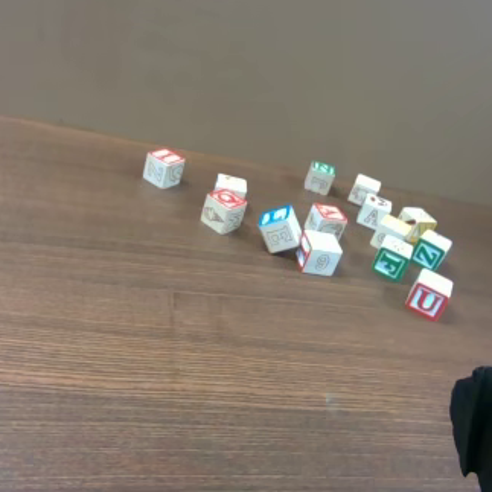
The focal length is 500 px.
Operator: From the viewpoint of someone looking out from the camera, is the red-faced cube seen at (430,294) on their left or right?
Robot: right
Operator: The red-faced cube seen at (430,294) is not as close as the pale wooden letter cube seen at (317,253) to which side edge of the photo, left or right?
Robot: left
Operator: If the image were rotated 180 degrees, which side of the pale wooden letter cube seen at (317,253) would the ringed cube seen at (223,210) be on, left or right?
Robot: right
